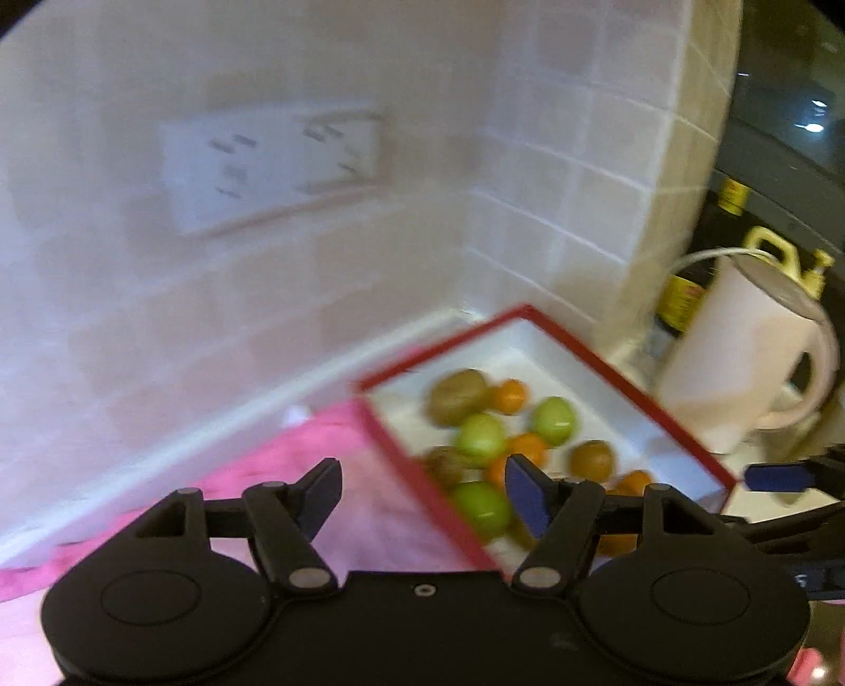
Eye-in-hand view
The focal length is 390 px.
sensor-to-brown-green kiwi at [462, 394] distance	35.9 cm
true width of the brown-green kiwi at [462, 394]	4.2 cm
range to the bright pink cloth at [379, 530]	30.2 cm
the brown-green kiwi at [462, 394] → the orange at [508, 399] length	5.6 cm
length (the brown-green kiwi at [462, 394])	6.4 cm
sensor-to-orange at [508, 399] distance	38.4 cm
